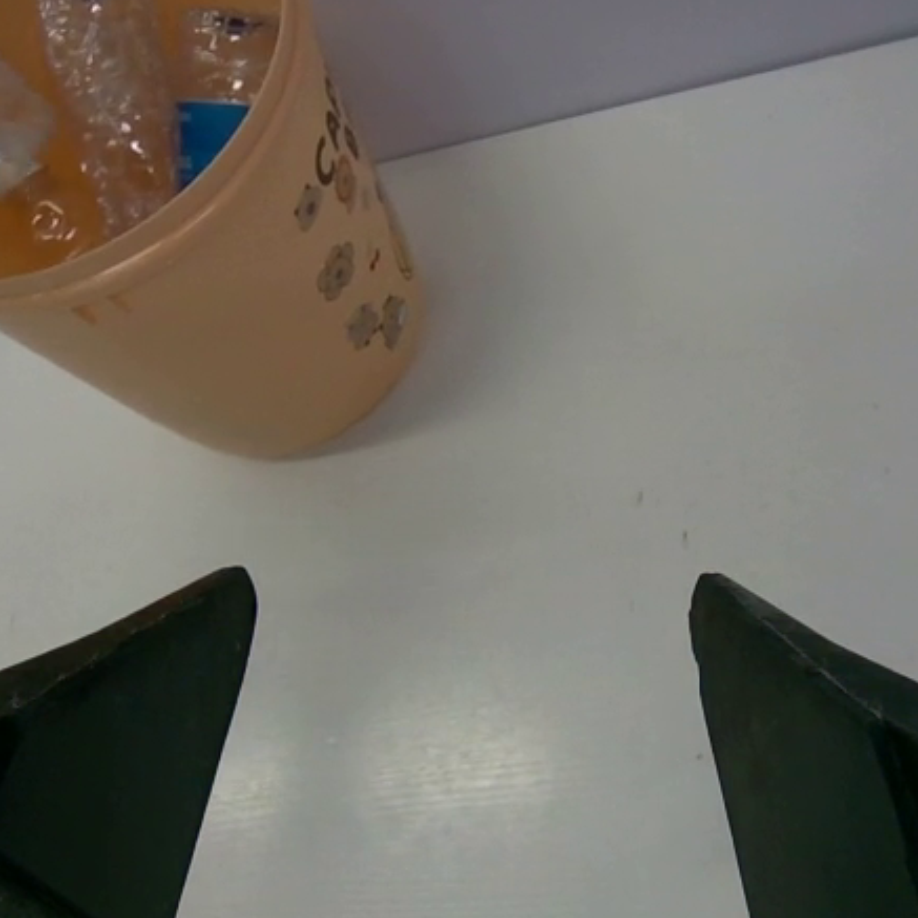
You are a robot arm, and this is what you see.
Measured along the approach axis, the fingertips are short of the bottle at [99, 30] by 13.5 inches.
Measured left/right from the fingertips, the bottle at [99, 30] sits 7.5 inches left.
